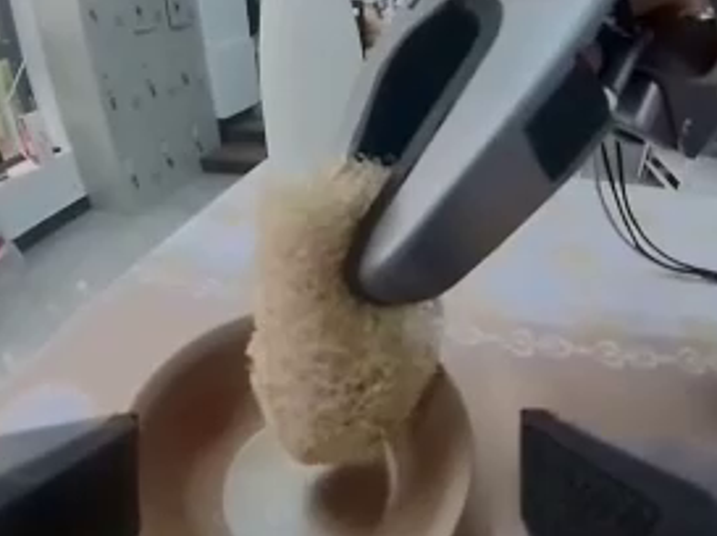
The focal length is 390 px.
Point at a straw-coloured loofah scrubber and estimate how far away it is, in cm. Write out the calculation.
Position in the image: (340, 369)
Endpoints: (256, 313), (437, 313)
Span in pixels = 437 − 256 = 181 px
True span ≈ 5.4 cm
Depth = focal length × true span / span in pixels = 390 × 5.4 / 181 = 11.6 cm
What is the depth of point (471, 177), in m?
0.098
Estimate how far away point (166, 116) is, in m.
2.191
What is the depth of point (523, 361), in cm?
18.6
